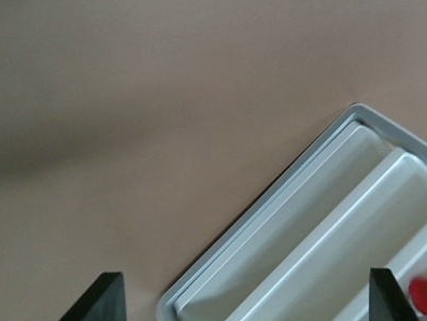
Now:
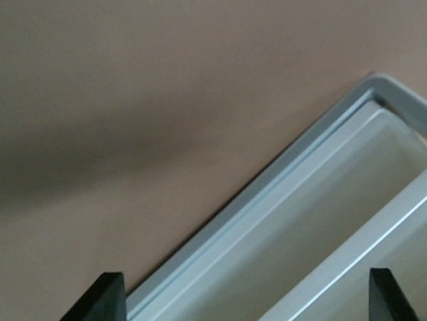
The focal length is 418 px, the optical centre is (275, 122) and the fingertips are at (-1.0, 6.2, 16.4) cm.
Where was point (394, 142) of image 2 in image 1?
[372, 149]
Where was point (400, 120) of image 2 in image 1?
[374, 132]
